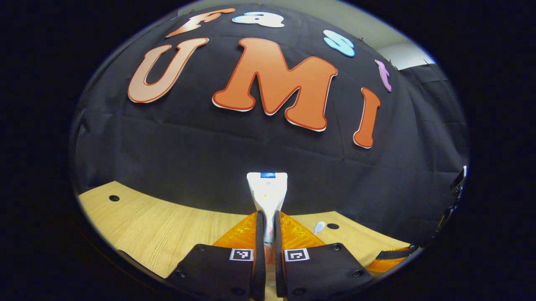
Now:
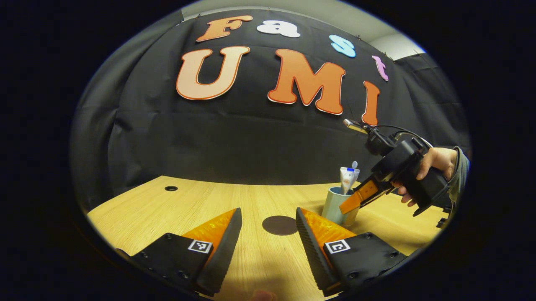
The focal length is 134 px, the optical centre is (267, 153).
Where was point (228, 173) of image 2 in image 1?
[166, 194]
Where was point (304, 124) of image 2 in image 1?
[261, 142]
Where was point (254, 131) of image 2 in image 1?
[191, 146]
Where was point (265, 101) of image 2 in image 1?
[209, 107]
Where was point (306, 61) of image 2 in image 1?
[281, 53]
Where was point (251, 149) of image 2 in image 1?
[187, 171]
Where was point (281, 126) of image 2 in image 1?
[226, 143]
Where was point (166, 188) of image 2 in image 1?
[110, 196]
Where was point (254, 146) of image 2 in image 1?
[190, 167]
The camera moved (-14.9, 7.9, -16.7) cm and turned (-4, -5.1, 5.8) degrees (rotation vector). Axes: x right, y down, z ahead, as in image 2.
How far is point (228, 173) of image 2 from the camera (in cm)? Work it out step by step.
Match in image 1: (166, 194)
Lens distortion: too large to triangulate
Depth by eye ≈ 58.1 cm
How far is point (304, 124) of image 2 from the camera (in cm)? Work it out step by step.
Match in image 1: (261, 142)
Lens distortion: too large to triangulate
Depth by eye ≈ 55.8 cm
